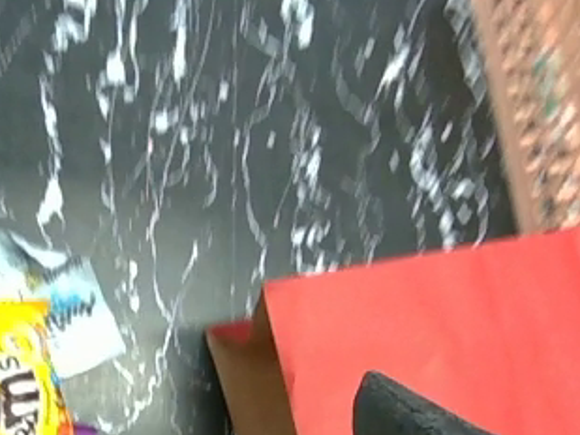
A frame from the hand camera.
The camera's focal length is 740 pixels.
In camera coordinates, the spot at pixel <543, 345> has a depth of 451mm.
The depth at the spot at pixel <415, 124> is 609mm.
Judging by eye, the spot at pixel <366, 334> is 406mm from the camera.
The distance between the lens and the spot at pixel <385, 387> is 134mm.
